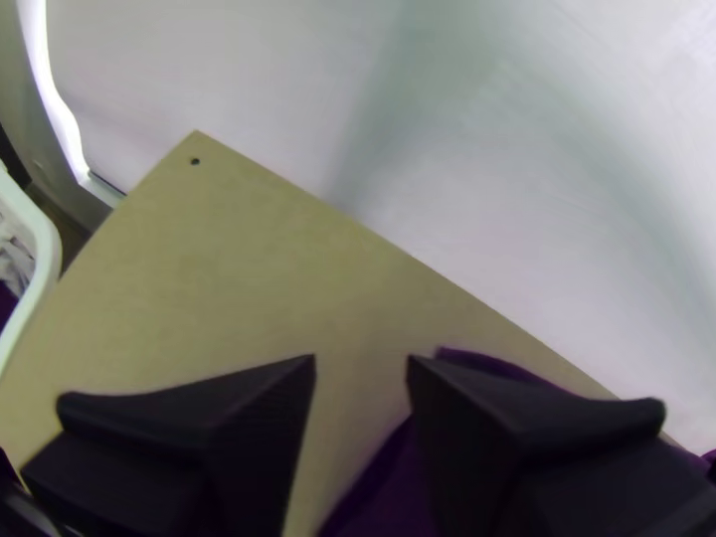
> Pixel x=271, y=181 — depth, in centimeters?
24.0 cm
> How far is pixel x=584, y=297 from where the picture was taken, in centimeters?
30.3 cm
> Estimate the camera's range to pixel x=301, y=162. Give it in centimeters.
31.3 cm
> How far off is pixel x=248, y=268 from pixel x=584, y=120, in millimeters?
241 mm
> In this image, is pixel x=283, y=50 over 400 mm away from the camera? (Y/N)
N
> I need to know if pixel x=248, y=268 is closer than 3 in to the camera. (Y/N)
N
